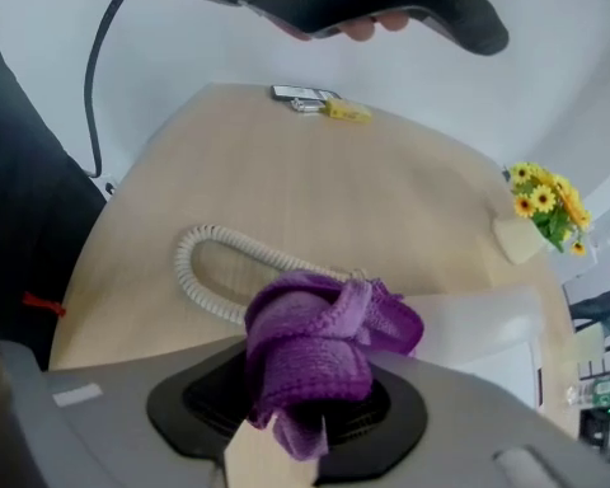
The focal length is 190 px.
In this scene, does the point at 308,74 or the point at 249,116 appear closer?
the point at 249,116

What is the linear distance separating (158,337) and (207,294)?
5.6 cm

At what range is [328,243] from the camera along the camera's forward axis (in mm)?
197

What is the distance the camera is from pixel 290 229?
196 mm

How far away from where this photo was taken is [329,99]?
34.7cm

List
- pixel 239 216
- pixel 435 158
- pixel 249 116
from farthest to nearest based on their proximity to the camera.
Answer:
pixel 435 158
pixel 249 116
pixel 239 216

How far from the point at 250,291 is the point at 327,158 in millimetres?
219

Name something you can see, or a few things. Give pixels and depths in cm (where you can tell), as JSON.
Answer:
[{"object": "coiled cord", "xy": [244, 244]}, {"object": "bunched purple cloth", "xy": [322, 346], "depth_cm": 7.0}]

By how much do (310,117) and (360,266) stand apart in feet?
1.001

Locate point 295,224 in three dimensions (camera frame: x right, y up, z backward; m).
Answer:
(-0.010, 0.021, -0.200)

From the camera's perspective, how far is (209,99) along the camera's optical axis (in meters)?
0.324

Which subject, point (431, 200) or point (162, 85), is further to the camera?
point (162, 85)

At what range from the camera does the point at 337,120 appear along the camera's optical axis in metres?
0.350

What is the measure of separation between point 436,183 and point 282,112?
1.040 feet

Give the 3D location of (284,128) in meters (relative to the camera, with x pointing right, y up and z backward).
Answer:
(-0.033, 0.194, -0.294)

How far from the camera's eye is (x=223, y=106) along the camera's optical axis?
31.2 cm

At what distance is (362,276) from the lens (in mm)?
185

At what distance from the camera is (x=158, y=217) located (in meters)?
0.170
